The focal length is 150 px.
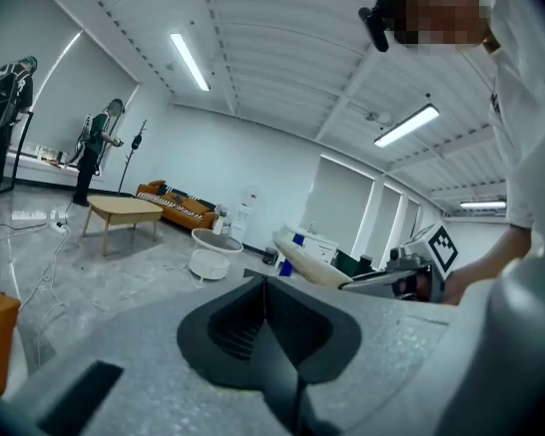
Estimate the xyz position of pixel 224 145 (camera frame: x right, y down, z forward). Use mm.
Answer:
(-1105, -1665, 3106)

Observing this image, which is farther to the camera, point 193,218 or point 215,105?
point 215,105

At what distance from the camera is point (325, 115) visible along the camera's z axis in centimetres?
231.2

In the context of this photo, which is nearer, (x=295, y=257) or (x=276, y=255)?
(x=295, y=257)

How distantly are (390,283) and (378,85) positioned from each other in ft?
7.954

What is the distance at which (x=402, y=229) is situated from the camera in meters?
3.539

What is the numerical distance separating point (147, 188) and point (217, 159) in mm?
1699

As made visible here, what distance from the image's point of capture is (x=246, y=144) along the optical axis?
123.13 inches

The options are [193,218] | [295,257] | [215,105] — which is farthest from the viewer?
[215,105]

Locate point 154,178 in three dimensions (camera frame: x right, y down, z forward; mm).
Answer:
(-2957, -950, 3066)

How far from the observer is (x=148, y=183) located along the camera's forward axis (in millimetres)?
3061

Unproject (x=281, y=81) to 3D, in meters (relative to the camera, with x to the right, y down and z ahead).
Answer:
(0.179, -2.127, 1.818)

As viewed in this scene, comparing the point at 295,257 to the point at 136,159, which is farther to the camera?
the point at 136,159

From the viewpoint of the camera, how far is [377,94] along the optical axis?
1.431 m

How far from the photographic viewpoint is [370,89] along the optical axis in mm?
1405

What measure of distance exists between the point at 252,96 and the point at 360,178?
10.222 feet

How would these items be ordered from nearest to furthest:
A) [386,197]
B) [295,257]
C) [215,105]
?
1. [295,257]
2. [215,105]
3. [386,197]

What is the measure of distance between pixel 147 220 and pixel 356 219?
4.115 metres

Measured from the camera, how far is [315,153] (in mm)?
3241

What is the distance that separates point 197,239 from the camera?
1.437 meters

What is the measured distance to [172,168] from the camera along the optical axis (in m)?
3.082

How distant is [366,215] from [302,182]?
72.58 inches

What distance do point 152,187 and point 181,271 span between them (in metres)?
2.439
